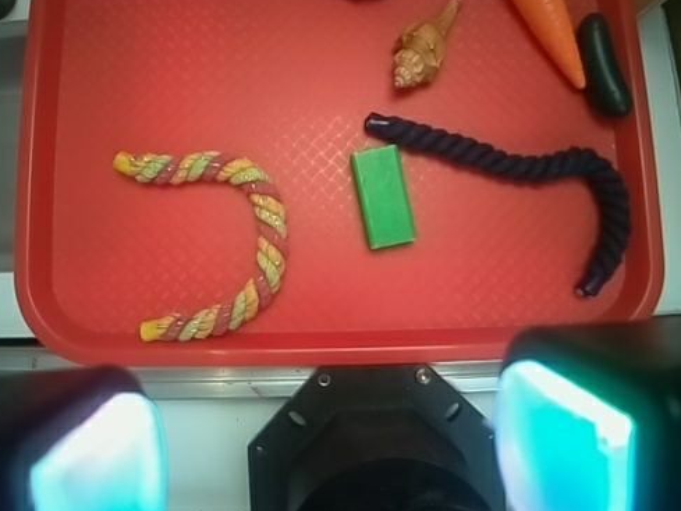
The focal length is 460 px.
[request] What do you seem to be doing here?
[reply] I seem to be getting ready to pick up or move objects on a tray, though I'm not holding anything yet.
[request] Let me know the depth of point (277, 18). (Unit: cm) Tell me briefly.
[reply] Approximately 29.8 cm.
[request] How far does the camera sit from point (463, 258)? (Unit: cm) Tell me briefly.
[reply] Roughly 29.4 cm from the viewpoint.
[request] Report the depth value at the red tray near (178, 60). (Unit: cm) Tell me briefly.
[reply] 29.5 cm.
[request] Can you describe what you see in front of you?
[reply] I see a red tray holding a multicoloured twisted rope, a dark twisted rope, a green block, a spiral shell, an orange carrot and a dark green, cucumber-like object. The two ropes lie in curves on either side of the block. My gripper's two fingertips, glowing pale blue-green, are at the bottom of the view.
